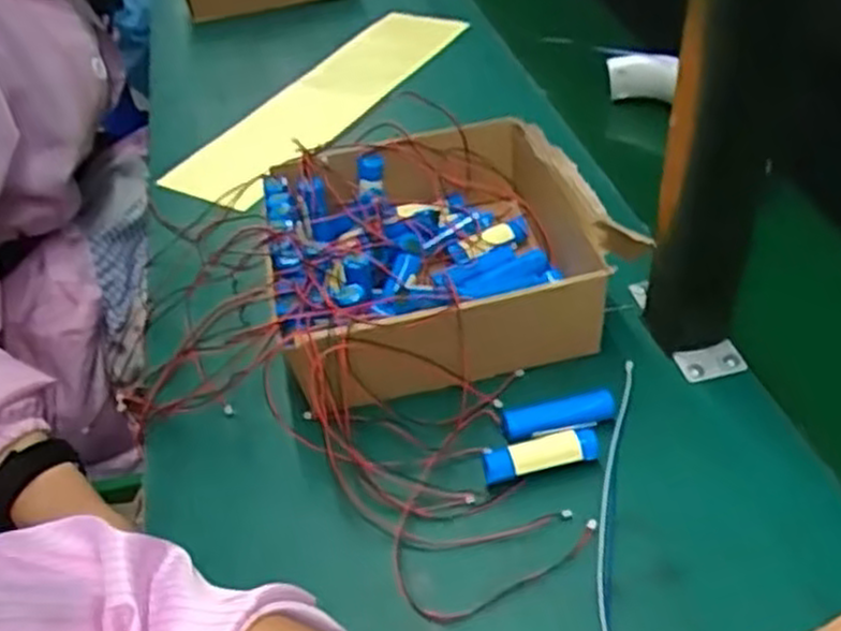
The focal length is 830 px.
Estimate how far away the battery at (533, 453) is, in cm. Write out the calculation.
Endpoints: (483, 469), (598, 441)
True size ≈ 6.9 cm
Size in the image = √((598 − 483)² + (469 − 441)²) = 118 px
Distance from the camera = focal length × true size ÷ size in the image = 830 × 6.9 ÷ 118 = 48.5 cm
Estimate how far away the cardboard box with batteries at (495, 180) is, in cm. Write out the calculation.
Endpoints: (287, 350), (609, 278)
True size ≈ 22.8 cm
Size in the image = √((609 − 287)² + (350 − 278)²) = 330 px
Distance from the camera = focal length × true size ÷ size in the image = 830 × 22.8 ÷ 330 = 57.3 cm
